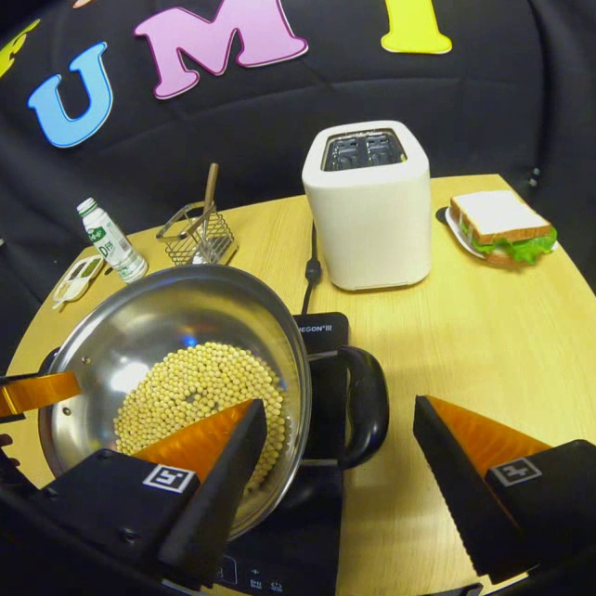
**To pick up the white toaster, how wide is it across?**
Approx. 11.5 centimeters.

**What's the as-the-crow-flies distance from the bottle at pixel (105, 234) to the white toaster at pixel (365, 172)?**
Approx. 47.9 centimeters.

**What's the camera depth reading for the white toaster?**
Approx. 25.6 centimeters.

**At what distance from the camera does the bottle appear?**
Approx. 42.0 centimeters.

